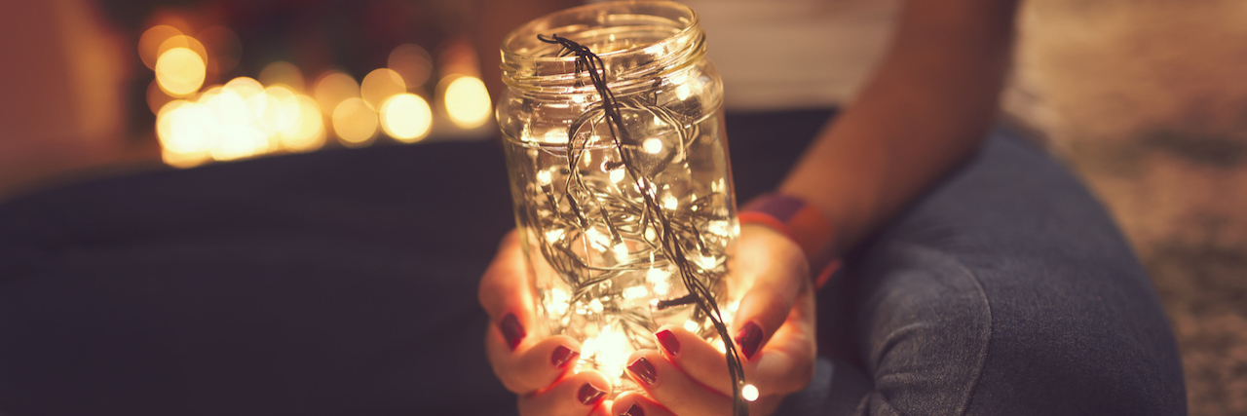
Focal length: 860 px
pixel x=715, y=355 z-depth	34.8 cm
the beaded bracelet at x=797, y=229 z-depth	46.2 cm
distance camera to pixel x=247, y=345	49.8 cm
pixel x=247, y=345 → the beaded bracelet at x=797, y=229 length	32.1 cm
